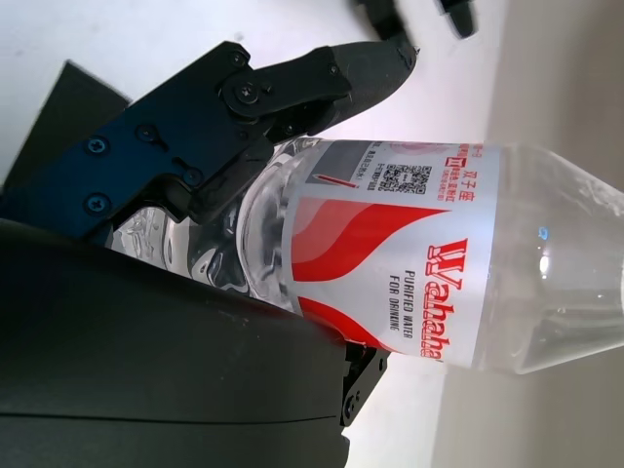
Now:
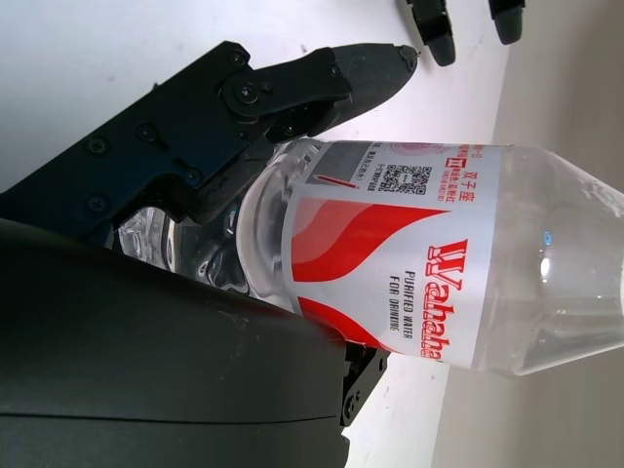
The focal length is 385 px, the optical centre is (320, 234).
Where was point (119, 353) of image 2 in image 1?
on the gripper
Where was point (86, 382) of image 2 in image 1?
on the gripper
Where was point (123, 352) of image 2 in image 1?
on the gripper
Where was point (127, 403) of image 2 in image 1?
on the gripper
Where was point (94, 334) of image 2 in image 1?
on the gripper
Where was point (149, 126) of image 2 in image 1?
on the gripper
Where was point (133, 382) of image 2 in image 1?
on the gripper
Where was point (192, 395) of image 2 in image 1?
on the gripper
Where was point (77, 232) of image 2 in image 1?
on the gripper
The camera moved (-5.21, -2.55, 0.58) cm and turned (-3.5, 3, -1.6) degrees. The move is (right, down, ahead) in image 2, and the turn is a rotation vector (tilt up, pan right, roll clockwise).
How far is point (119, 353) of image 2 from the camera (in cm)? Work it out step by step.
Match in image 1: it moves with the camera, so can't triangulate
Estimated depth ≈ 5.4 cm
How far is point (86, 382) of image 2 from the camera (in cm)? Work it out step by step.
Match in image 1: it moves with the camera, so can't triangulate
Estimated depth ≈ 5.1 cm
